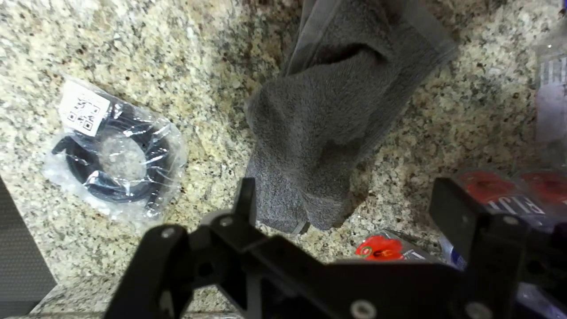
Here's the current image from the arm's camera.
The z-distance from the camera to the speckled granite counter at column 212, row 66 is 15 inches.
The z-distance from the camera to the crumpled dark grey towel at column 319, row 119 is 12 inches.
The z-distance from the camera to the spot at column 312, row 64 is 12 inches.
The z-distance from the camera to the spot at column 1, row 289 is 23 inches.
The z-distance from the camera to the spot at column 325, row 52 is 12 inches.
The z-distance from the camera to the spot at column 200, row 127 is 16 inches.
